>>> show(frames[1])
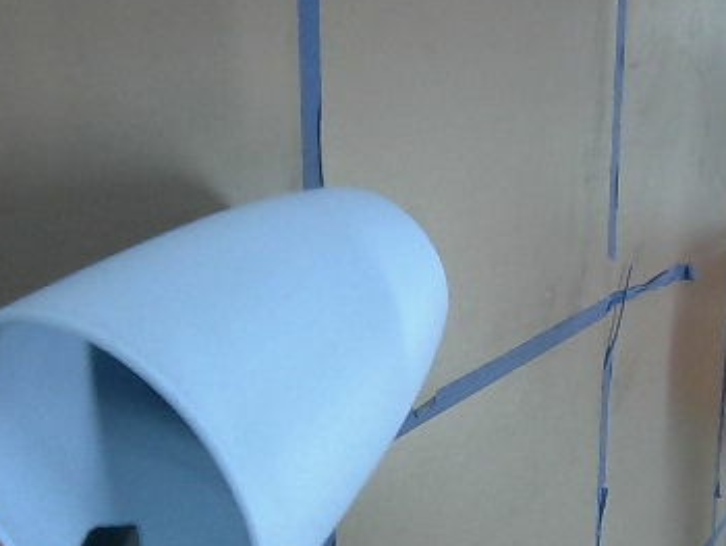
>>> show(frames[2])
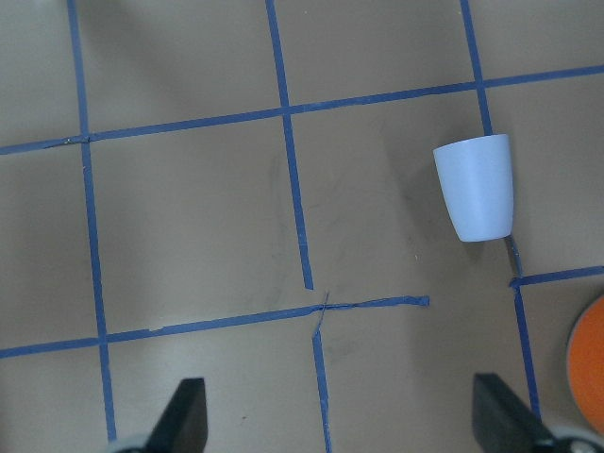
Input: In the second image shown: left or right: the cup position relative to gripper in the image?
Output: Right.
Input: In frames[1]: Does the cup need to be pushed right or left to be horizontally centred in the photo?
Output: Right.
